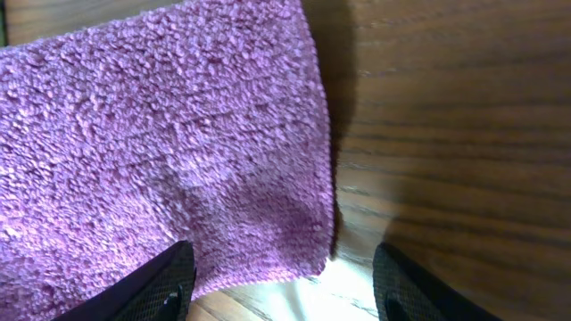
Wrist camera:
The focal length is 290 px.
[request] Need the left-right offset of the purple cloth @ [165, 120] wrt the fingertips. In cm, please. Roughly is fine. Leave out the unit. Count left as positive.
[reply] +4
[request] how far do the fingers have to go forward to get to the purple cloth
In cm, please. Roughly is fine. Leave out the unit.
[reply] 3
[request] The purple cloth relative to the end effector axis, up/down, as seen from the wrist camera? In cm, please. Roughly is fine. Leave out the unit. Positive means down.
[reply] -4
